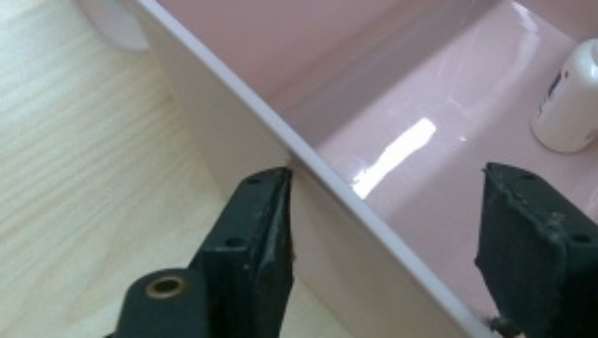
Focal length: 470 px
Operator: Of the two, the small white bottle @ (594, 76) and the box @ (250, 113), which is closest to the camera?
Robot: Looking at the small white bottle @ (594, 76) and the box @ (250, 113), the camera sits closer to the box.
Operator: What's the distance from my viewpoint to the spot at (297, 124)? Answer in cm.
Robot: The spot at (297, 124) is at a depth of 23.7 cm.
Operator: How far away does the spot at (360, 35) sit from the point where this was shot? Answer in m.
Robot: The range from the camera to the spot at (360, 35) is 0.246 m.
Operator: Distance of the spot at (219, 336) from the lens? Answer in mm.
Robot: The spot at (219, 336) has a depth from the camera of 73 mm.
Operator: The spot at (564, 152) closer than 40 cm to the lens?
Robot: Yes.
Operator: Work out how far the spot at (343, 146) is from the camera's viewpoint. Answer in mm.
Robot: In this image, the depth of the spot at (343, 146) is roughly 231 mm.
